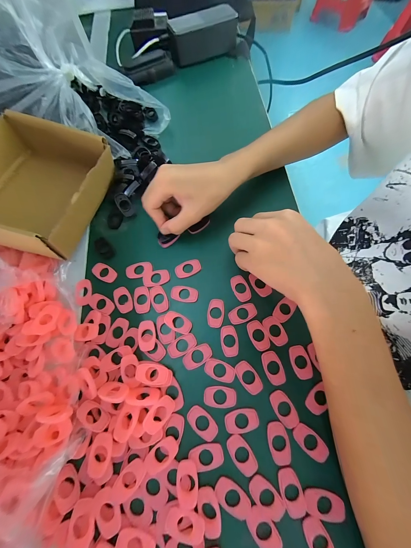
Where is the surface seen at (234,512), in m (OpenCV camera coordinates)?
(0.025, 0.208, 0.173)

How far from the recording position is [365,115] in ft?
0.826

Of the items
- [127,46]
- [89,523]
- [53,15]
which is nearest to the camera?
[89,523]

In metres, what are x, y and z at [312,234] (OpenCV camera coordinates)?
(0.093, -0.034, 0.173)

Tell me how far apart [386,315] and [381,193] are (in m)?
0.134

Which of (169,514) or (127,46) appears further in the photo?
(127,46)

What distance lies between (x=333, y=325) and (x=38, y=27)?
1.657 feet

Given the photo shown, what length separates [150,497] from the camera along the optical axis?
0.586 ft

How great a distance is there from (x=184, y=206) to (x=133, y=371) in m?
0.188

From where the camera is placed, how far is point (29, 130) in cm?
26.6

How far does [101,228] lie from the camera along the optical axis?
27.7 cm

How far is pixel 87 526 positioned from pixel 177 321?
0.179m

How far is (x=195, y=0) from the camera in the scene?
530 millimetres

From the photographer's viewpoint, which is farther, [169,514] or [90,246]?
[90,246]

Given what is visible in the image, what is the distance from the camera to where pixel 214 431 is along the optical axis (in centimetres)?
19.3

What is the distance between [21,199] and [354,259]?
45.4 cm

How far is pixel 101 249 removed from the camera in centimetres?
26.4

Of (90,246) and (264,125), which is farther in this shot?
(264,125)

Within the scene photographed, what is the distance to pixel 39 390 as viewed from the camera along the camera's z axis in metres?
0.197

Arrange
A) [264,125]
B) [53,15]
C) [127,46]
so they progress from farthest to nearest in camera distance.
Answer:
[264,125] > [127,46] > [53,15]

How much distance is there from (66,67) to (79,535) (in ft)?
1.766

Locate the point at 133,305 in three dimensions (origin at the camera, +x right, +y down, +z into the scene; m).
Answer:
(-0.086, 0.038, 0.238)

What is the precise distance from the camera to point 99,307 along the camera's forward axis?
0.237m
